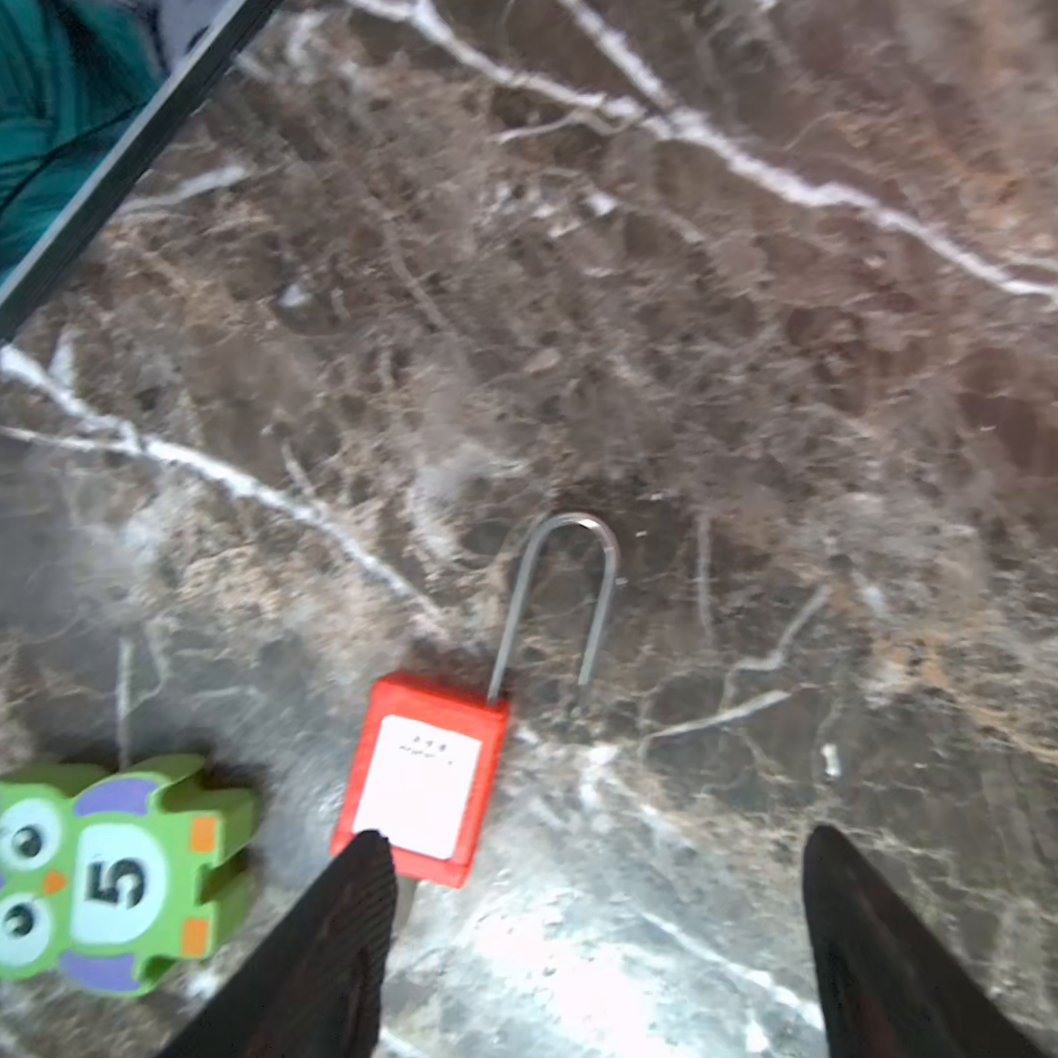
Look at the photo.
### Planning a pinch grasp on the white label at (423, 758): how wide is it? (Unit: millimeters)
28

